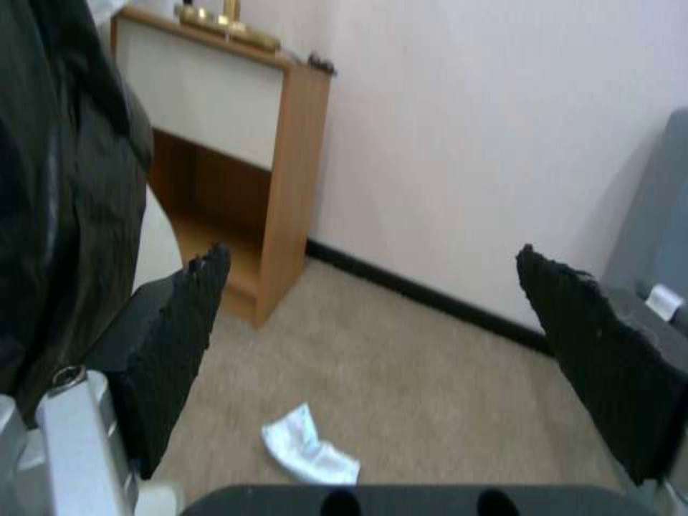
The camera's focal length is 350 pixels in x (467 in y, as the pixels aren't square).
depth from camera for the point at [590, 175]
34.6 inches
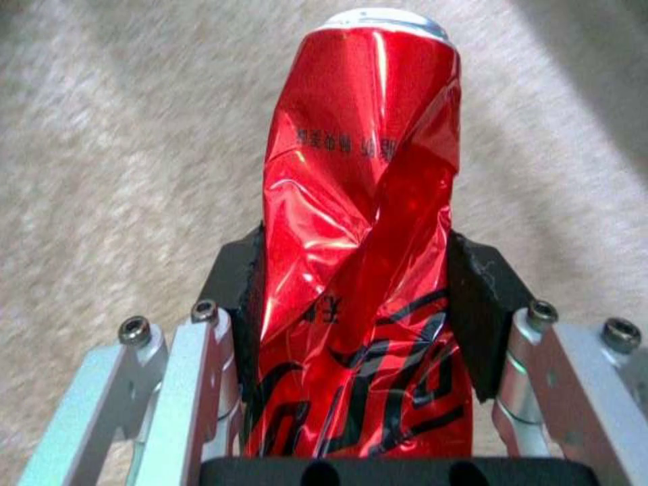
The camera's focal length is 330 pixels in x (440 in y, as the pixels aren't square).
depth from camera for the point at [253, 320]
3.8 inches
